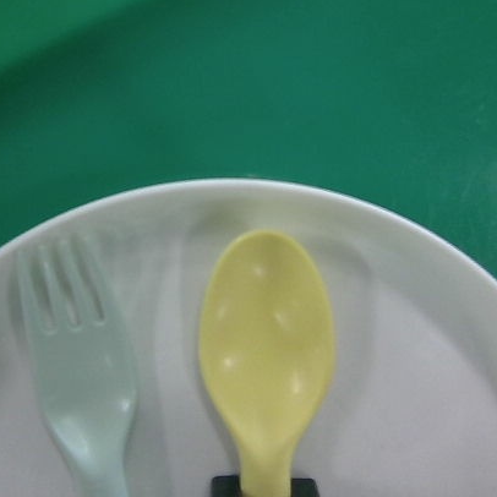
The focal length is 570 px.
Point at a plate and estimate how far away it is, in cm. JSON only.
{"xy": [470, 398], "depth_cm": 15.2}
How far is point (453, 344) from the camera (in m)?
0.152
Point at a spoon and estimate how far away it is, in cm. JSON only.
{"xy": [268, 338], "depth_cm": 14.7}
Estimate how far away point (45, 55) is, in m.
0.158
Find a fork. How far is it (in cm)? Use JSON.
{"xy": [77, 361], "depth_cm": 15.2}
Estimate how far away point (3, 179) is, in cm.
16.1
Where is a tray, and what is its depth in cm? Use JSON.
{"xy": [200, 67], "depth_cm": 15.8}
